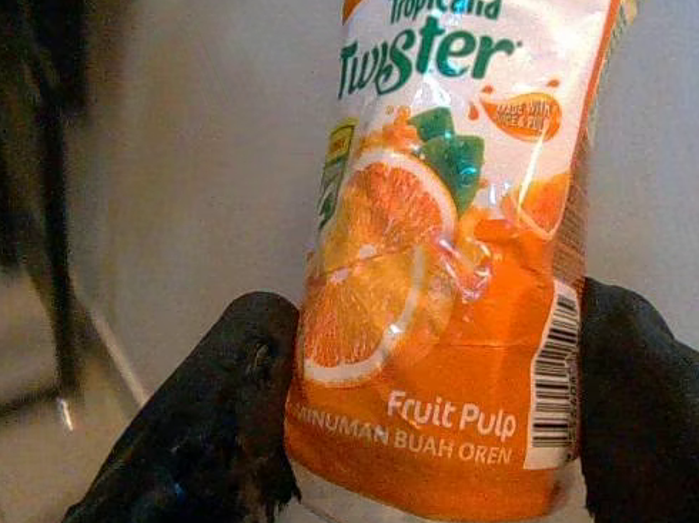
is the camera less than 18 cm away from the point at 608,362 yes
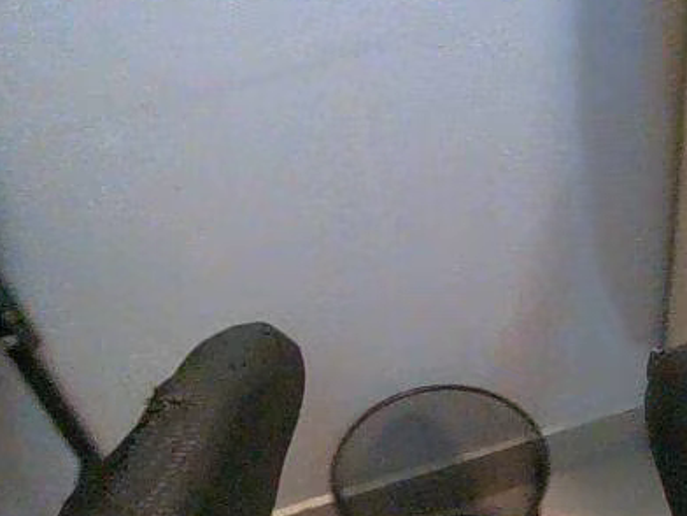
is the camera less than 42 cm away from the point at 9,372 no
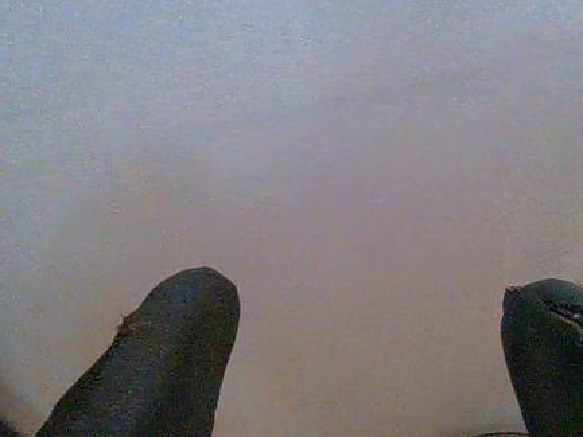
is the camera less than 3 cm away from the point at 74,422 no
